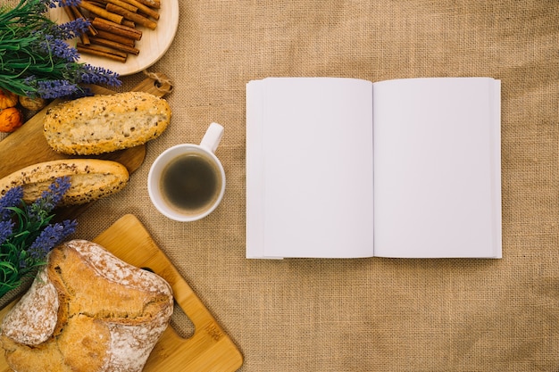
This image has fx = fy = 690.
(1) The white ceramic mug near (188,178) from the blank white page near (438,169), distance, in centimetres?
Solution: 28.6 centimeters
(2) I'd like the real length of the open book near (373,167), please. (in centimetres)
Solution: 29.1 centimeters
(3) Give your best guess for how wide the white ceramic mug near (188,178) is. (in centimetres)
Solution: 8.8 centimeters
(4) What's the black coffee near (190,183)'s width, in centimetres?
Solution: 7.0 centimeters
(5) The blank white page near (438,169) — how wide is it in reality, in centimetres?
Solution: 14.4 centimeters
(6) the depth at the blank white page near (438,169), in centimetres?
Solution: 78.9 centimeters
(7) What's the actual width across the cinnamon stick near (116,28), in centimetres?
Solution: 1.2 centimeters
(8) Guess how far the cinnamon stick near (116,28) is from the lens. (in centimetres)
Solution: 79.9 centimeters
